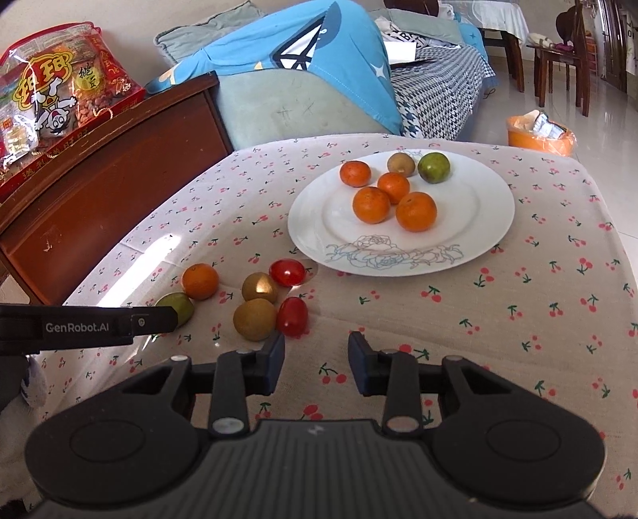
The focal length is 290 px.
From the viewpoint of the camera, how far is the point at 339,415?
0.463 feet

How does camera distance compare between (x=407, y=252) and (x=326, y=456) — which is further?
(x=407, y=252)

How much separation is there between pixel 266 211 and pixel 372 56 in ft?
0.843

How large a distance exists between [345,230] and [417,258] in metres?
0.077

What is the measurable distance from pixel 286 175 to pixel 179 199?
179 mm

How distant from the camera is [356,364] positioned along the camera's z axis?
4.25 inches

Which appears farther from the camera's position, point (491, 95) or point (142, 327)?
point (491, 95)

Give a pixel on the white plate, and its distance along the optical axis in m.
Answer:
[471, 224], 0.210 m

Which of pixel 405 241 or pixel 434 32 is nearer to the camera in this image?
pixel 405 241

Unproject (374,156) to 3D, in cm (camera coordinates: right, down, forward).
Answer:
(6.9, -13.1, 32.9)

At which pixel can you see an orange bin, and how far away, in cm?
[538,138], 49.1 cm

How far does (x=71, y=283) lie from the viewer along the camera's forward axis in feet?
1.089

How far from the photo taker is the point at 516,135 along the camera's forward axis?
0.547m

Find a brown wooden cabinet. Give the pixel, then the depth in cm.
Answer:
(120, 176), 36.8 cm

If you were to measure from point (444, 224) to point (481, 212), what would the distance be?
0.036 meters

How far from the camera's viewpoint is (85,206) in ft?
1.089

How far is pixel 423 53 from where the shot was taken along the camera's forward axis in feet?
3.385

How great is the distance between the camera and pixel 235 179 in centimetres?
42.0

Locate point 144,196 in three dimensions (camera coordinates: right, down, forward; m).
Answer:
(-0.274, -0.115, 0.412)

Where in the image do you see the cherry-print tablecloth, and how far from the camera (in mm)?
[499,304], 162 mm

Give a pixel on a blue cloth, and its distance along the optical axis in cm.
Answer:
(287,44), 34.0 cm

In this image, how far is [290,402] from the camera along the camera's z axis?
0.154 m
